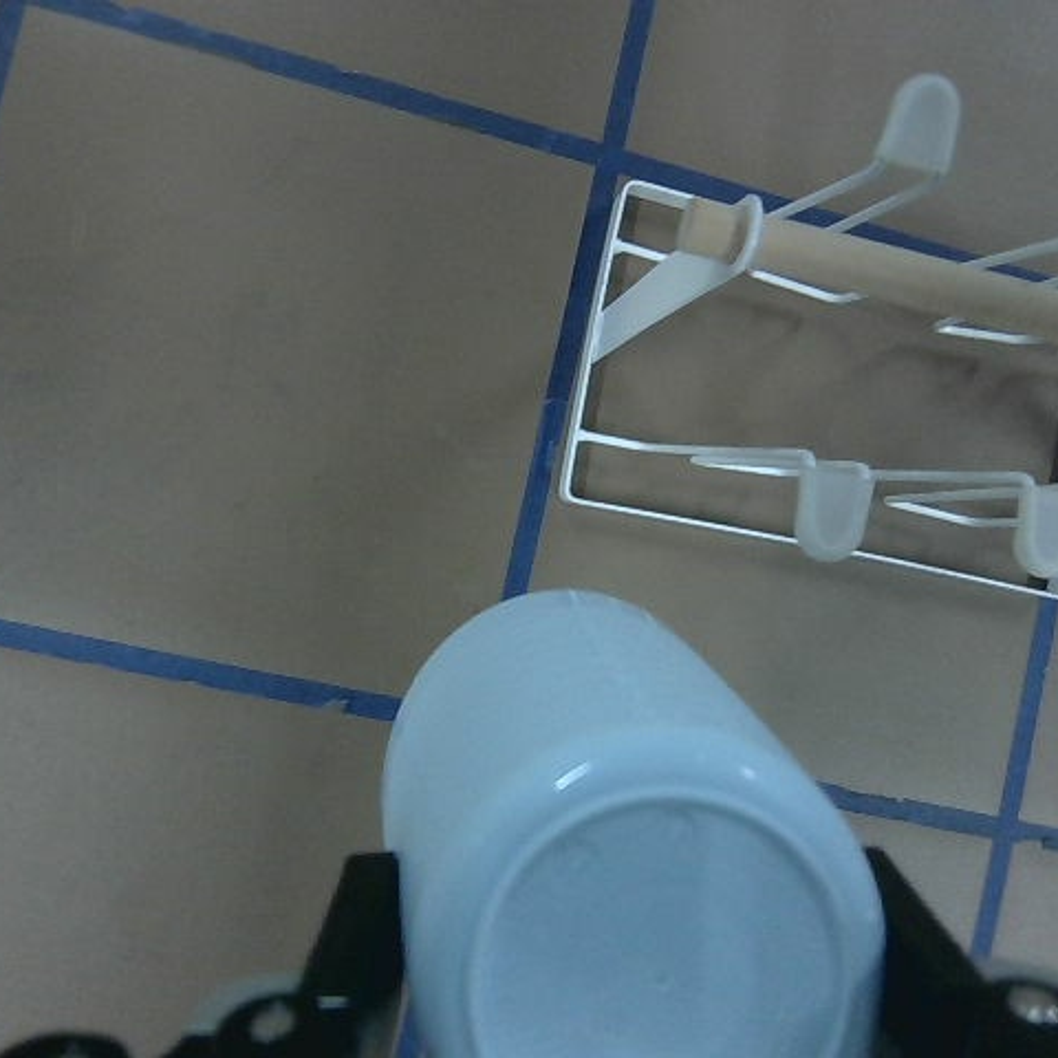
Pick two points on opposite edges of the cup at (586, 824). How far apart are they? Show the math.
True size ~ 7.3 cm
Endpoints: (382, 824), (847, 824)
Size in pixels = 847 - 382 = 465 px
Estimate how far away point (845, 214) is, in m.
0.438
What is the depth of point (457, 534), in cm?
41.6
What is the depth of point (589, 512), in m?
0.423
